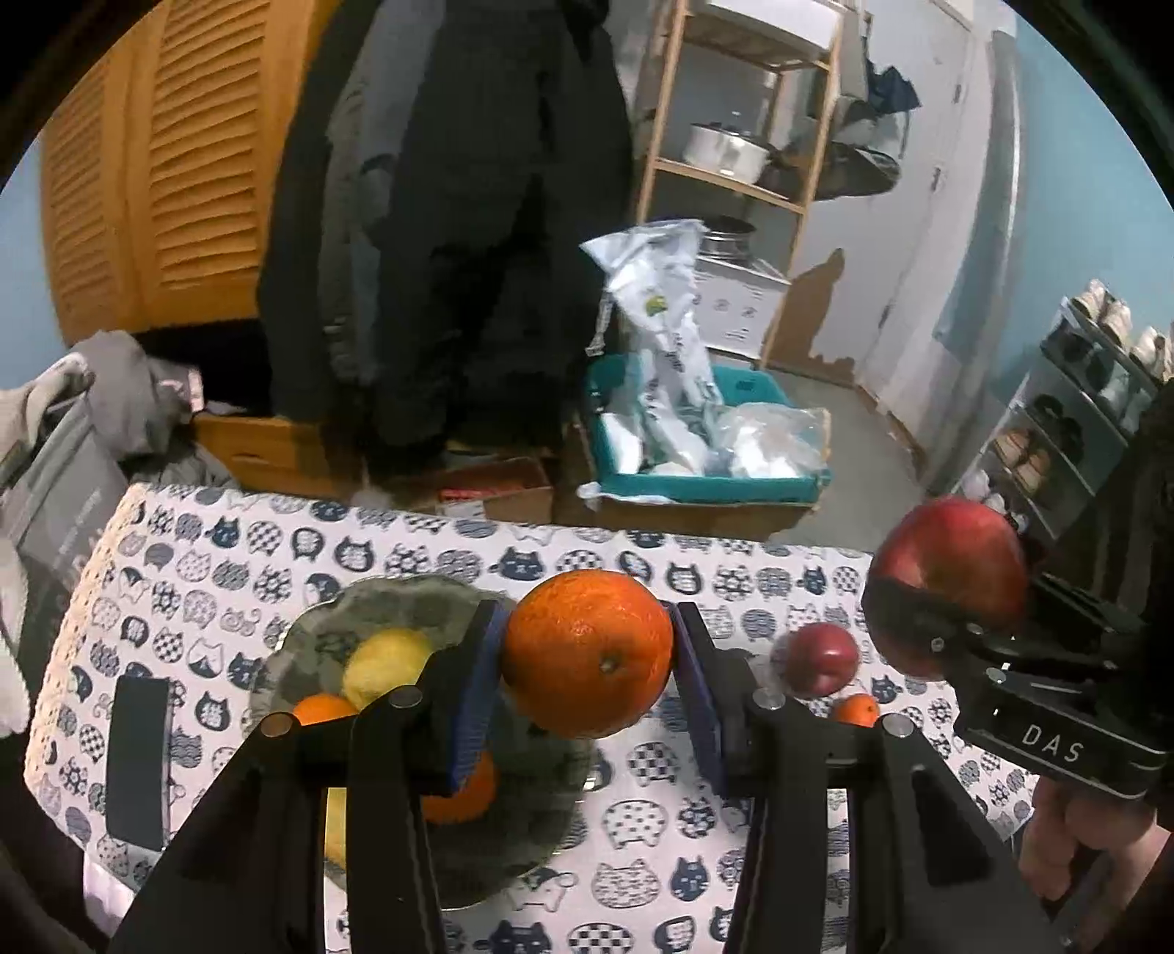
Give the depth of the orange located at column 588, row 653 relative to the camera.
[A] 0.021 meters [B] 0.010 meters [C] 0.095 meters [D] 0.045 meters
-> [C]
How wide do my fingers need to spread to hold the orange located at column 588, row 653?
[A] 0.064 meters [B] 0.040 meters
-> [B]
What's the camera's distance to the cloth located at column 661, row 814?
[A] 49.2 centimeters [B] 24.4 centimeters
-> [B]
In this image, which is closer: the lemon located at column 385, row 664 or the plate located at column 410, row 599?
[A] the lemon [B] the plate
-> [A]
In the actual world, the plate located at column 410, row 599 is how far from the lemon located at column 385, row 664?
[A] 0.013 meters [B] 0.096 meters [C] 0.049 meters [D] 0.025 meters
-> [B]
